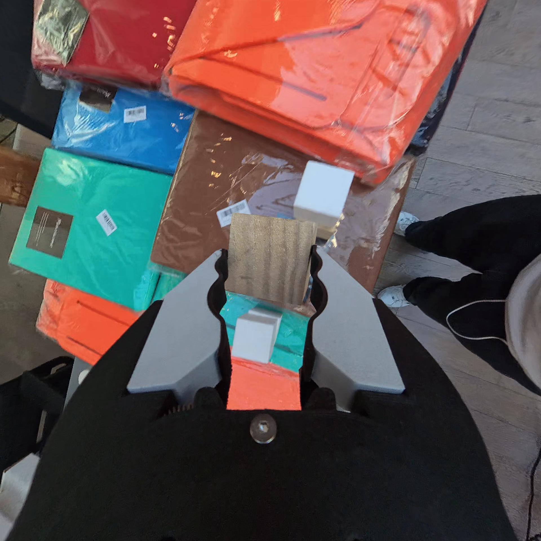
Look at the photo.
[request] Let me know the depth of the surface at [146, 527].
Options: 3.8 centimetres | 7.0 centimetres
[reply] 3.8 centimetres
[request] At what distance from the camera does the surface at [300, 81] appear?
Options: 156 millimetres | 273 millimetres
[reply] 273 millimetres
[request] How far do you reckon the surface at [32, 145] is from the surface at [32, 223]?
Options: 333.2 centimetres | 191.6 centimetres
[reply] 191.6 centimetres
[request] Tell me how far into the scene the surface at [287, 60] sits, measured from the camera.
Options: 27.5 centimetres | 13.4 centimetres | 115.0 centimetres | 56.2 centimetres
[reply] 27.5 centimetres
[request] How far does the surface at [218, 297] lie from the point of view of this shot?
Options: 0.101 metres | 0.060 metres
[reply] 0.101 metres
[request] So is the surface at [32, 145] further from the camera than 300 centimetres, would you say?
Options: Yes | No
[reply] No
